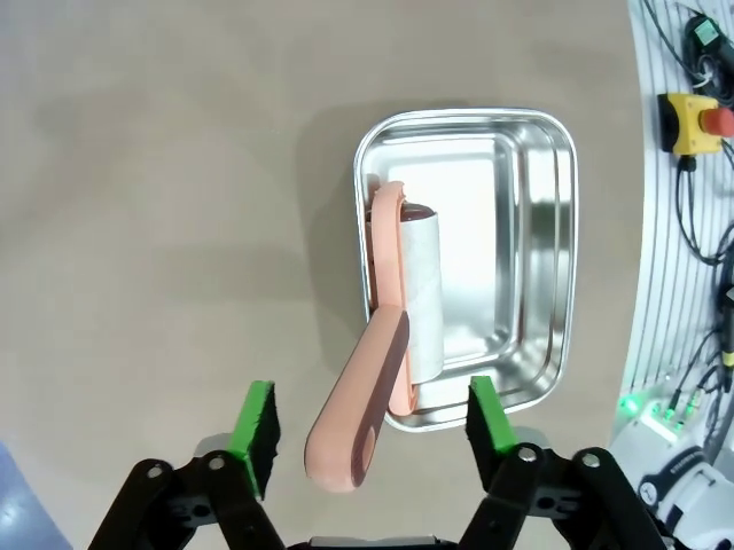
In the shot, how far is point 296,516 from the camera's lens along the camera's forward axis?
32.4 centimetres

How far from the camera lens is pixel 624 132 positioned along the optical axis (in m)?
0.266

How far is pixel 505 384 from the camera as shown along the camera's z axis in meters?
0.273

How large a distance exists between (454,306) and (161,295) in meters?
0.198

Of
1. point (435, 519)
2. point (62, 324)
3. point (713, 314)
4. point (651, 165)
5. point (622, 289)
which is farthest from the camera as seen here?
point (713, 314)

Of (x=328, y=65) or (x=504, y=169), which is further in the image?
(x=504, y=169)

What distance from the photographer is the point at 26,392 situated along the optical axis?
25.0cm

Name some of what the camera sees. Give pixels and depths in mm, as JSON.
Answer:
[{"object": "roller", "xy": [395, 370], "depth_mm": 173}, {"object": "pan", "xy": [528, 287], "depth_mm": 274}]

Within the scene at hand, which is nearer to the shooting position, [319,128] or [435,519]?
[319,128]

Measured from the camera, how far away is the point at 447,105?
0.244 meters

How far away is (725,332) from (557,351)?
57.1cm

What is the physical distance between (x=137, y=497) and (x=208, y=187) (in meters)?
0.194

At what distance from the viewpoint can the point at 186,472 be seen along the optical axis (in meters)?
0.095

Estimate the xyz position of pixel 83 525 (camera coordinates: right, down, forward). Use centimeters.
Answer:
(-28.4, 24.5, 29.8)

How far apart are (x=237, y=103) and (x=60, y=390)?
251mm

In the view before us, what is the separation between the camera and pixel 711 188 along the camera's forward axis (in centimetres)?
46.1

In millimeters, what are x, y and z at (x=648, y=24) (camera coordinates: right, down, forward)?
(372, -338, 381)

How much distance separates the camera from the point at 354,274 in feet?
0.876
